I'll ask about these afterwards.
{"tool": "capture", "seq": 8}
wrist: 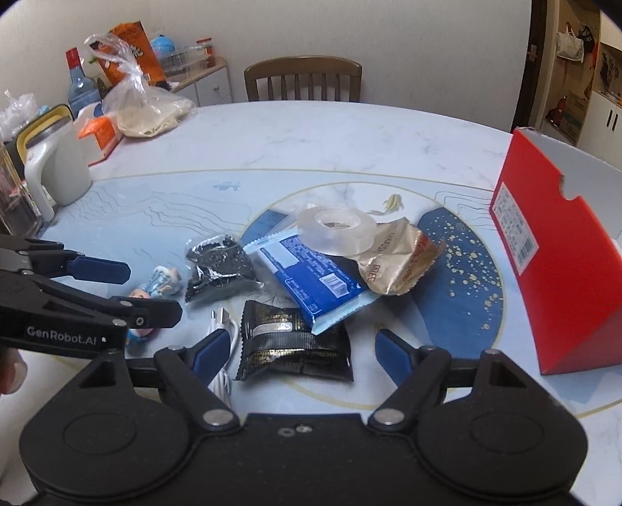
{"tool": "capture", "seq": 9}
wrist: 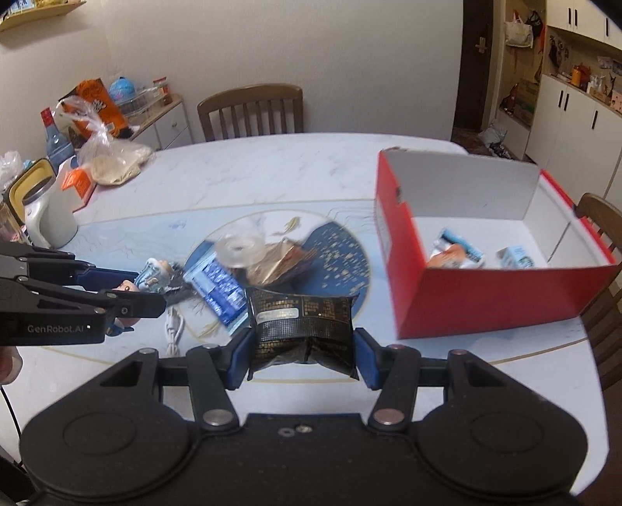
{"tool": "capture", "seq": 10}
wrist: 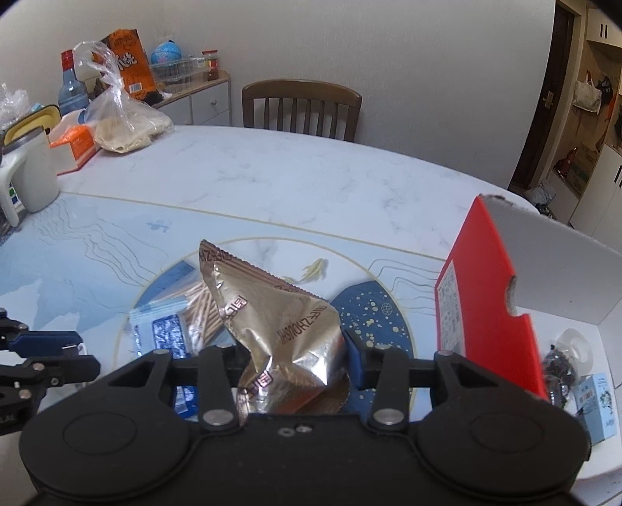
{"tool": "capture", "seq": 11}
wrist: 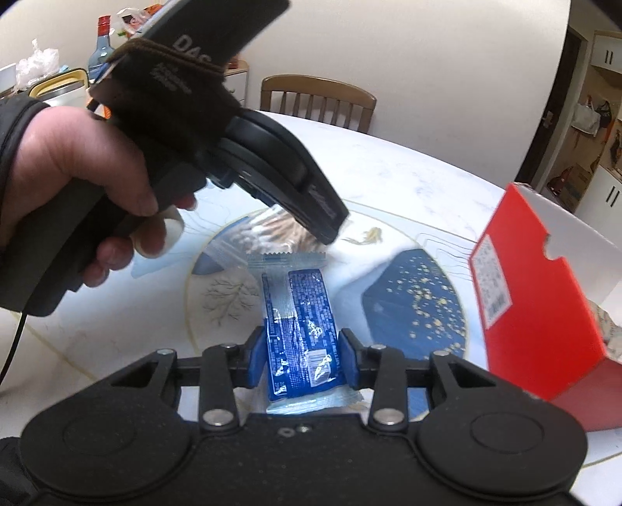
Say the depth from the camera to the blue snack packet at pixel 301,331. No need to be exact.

Approx. 0.14 m

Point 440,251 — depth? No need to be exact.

Approx. 0.29 m

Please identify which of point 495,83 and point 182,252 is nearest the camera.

Point 182,252

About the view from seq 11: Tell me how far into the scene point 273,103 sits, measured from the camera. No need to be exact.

Approx. 1.00 m

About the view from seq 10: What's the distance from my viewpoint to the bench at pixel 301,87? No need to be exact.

Approx. 0.89 m

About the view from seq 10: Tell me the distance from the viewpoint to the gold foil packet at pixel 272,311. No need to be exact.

Approx. 0.11 m

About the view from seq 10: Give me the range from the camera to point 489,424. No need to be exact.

Approx. 0.05 m

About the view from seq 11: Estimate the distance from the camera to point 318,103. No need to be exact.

Approx. 1.01 m

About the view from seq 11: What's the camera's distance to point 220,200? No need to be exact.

Approx. 0.29 m

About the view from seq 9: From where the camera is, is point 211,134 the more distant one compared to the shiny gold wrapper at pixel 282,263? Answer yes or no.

Yes

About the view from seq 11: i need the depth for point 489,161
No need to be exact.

Approx. 1.02 m

